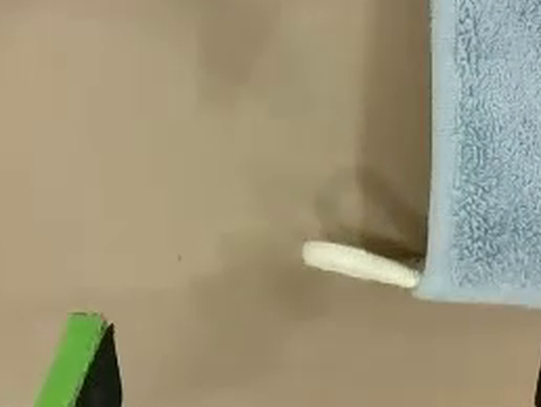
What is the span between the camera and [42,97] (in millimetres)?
188

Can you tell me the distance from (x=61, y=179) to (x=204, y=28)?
0.06 meters

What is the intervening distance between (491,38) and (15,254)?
0.14 meters

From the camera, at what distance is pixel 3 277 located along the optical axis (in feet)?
0.68

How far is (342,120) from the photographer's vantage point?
0.19m

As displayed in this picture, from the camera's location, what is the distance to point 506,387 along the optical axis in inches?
8.48

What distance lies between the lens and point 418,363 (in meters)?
0.21

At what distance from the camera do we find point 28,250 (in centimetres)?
20.4

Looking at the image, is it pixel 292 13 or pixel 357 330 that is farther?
pixel 357 330

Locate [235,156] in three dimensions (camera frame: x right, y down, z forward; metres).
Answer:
(-0.009, -0.012, 0.192)

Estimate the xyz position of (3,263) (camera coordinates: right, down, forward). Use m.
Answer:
(-0.076, 0.018, 0.207)

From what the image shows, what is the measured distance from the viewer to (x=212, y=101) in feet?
0.61

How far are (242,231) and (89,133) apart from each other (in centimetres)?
4.7

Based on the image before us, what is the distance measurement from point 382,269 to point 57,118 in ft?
0.30

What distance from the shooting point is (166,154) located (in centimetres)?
19.2

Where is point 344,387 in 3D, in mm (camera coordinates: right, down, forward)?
(21, 54, 217)

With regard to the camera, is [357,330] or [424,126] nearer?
[424,126]

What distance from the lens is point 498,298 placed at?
198mm

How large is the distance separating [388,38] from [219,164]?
53 millimetres

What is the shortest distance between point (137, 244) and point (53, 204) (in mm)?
25
